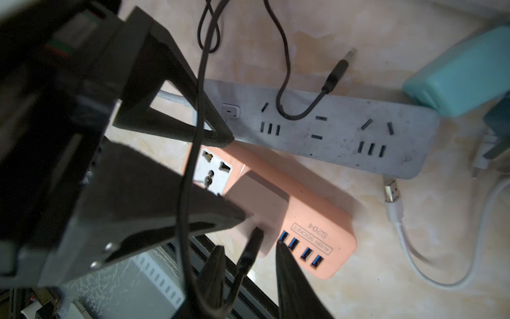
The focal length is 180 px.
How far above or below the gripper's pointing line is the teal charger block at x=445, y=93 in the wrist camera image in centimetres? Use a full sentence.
The up/down move of the end effector in its own frame that lines it up with the teal charger block at x=445, y=93 is 7.2 centimetres up.

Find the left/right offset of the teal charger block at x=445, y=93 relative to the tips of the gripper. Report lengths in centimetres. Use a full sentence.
The lateral shift required before the jaws line up with the teal charger block at x=445, y=93 is 10.4 centimetres right.

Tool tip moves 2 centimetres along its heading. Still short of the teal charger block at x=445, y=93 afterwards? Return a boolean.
True

